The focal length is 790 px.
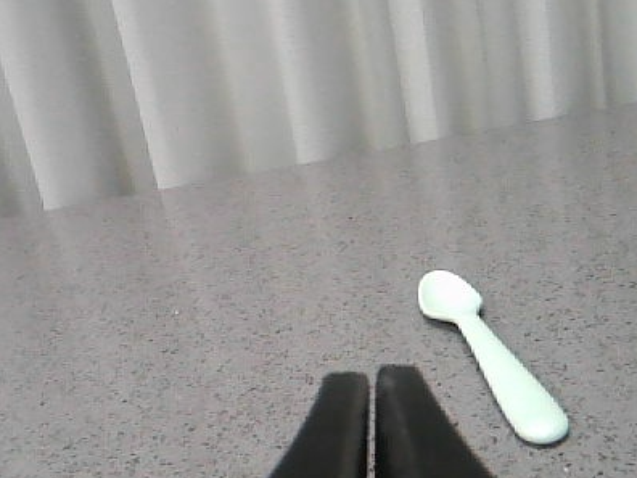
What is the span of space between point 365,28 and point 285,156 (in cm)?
15.7

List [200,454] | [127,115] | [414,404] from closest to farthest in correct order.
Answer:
1. [414,404]
2. [200,454]
3. [127,115]

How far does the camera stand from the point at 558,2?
2.559 ft

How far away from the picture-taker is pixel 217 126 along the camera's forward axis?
0.85 metres

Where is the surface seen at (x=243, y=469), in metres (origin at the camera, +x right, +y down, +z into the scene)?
(-0.032, 0.099, 0.348)

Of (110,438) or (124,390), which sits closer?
(110,438)

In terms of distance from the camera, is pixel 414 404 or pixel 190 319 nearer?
pixel 414 404

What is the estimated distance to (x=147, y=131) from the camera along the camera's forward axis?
0.81 metres

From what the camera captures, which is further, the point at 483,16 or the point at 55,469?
the point at 483,16

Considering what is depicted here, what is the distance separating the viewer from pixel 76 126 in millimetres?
835

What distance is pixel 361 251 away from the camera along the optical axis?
1.833ft

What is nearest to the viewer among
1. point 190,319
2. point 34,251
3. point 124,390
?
point 124,390

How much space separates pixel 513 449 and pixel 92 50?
66.2cm

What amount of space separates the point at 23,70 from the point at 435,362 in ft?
1.88

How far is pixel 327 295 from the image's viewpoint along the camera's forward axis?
0.50m

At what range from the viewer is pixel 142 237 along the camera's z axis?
688 millimetres

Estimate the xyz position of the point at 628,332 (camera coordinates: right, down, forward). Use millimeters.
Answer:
(152, 46, 388)

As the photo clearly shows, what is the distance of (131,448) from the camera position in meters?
0.38

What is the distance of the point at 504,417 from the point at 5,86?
640mm

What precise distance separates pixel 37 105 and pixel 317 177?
0.29 metres

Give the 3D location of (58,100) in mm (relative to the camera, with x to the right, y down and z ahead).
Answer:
(-260, -139, 820)

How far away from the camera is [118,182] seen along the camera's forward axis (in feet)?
2.84

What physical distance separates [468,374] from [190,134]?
0.52 meters
